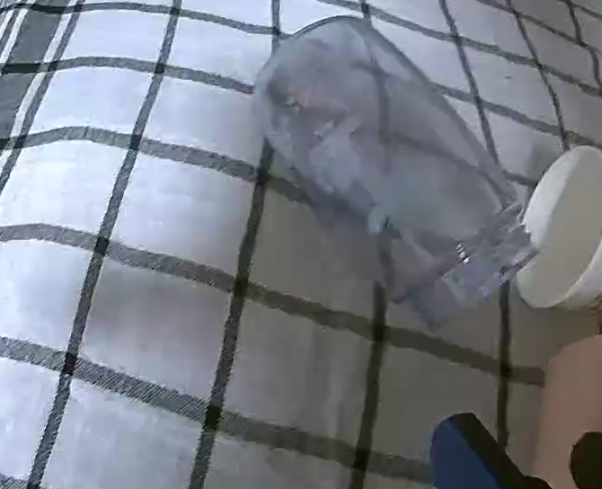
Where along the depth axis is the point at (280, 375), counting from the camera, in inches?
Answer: It's roughly 8.4 inches from the lens.
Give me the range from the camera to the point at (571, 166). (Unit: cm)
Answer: That's 23.3 centimeters.
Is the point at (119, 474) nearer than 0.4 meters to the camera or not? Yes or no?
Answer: Yes
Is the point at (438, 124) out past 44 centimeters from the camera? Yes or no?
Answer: No
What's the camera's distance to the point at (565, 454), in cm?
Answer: It's roughly 17.6 centimeters from the lens.
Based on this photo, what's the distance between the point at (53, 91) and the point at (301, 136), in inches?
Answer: About 5.7 inches apart.
